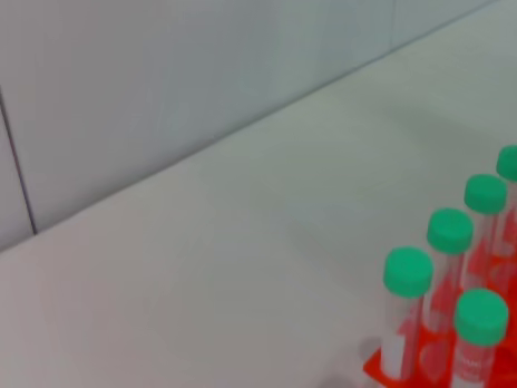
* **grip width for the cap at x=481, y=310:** 0.02 metres
